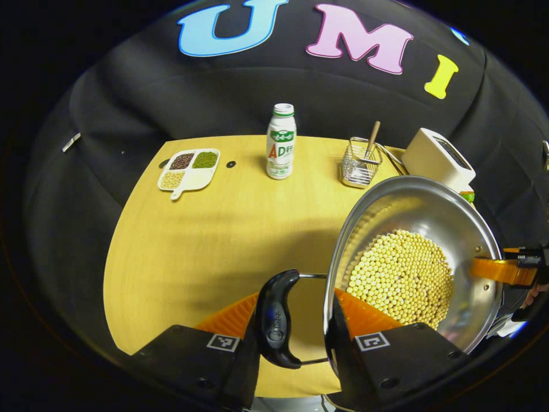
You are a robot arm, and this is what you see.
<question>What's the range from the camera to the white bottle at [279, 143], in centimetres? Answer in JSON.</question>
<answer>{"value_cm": 34.5}</answer>
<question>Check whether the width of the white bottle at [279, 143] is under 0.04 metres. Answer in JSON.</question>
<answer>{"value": false}</answer>
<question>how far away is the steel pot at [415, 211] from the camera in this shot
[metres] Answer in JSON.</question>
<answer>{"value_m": 0.200}</answer>
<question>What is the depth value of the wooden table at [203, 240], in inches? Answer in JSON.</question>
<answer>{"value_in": 12.7}</answer>
